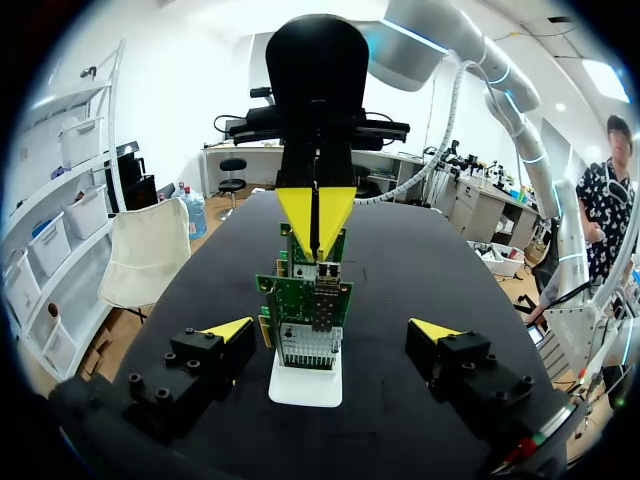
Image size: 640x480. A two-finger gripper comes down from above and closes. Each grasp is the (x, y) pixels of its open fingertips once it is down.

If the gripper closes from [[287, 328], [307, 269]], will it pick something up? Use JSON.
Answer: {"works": true}

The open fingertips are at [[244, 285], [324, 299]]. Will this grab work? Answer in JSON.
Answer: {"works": false, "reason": "finger_hits_object"}

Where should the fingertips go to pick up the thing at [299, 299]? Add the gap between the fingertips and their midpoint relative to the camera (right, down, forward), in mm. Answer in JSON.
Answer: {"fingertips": [[249, 300], [359, 295]], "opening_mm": 75, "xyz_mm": [-16, 36, 134]}

